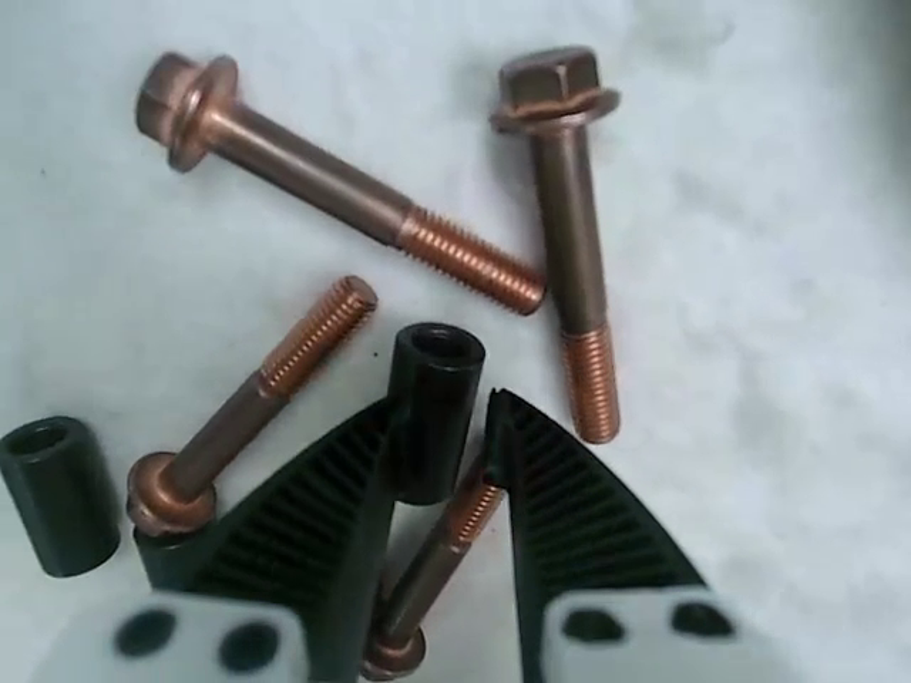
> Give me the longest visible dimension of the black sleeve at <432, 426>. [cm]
3.7 cm end to end.
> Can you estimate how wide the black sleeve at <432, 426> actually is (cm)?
Looks like 1.4 cm.
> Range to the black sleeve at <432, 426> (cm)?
Depth: 12.3 cm.
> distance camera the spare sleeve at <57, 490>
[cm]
15.1 cm from the camera.
